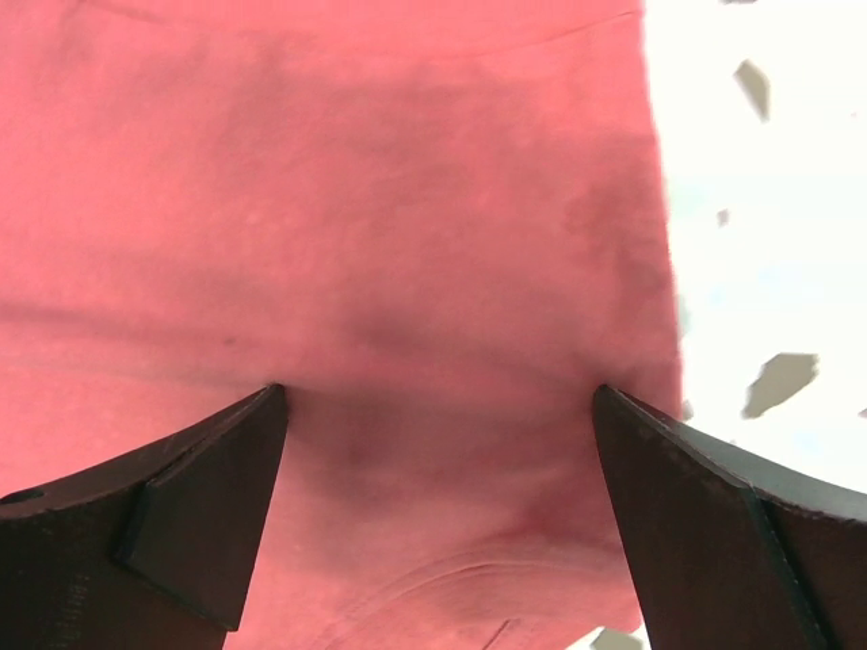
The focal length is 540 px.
Question: Quick sanity check: is the cloth located at 386,209 closer than 1 inch to the end effector tips? Reply YES or NO.
Answer: NO.

